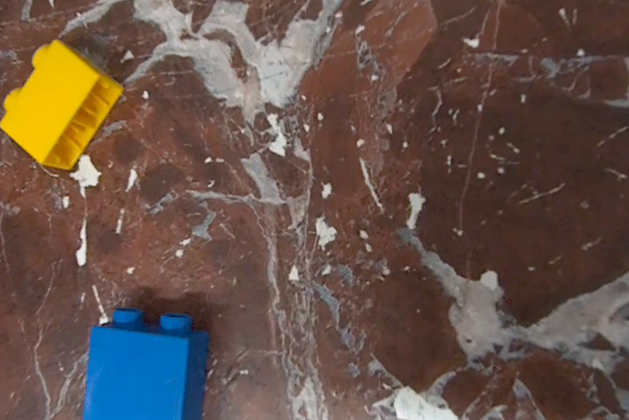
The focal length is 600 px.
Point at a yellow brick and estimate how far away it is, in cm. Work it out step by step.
Pixel: (60, 104)
Opposite edges: (27, 153), (87, 60)
Span in pixels = sqrt((87 - 27)^2 + (153 - 60)^2) = 111 px
Physical span ≈ 3.3 cm
Distance from the camera = focal length * physical span / span in pixels = 600 * 3.3 / 111 = 17.8 cm
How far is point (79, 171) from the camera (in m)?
0.199
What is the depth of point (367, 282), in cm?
18.2
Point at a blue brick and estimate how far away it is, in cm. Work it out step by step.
Pixel: (145, 395)
Opposite edges: (86, 388), (203, 399)
Span in pixels = sqrt((203 - 86)^2 + (399 - 388)^2) = 118 px
Physical span ≈ 3.4 cm
Distance from the camera = focal length * physical span / span in pixels = 600 * 3.4 / 118 = 17.3 cm
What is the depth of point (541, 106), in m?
0.175
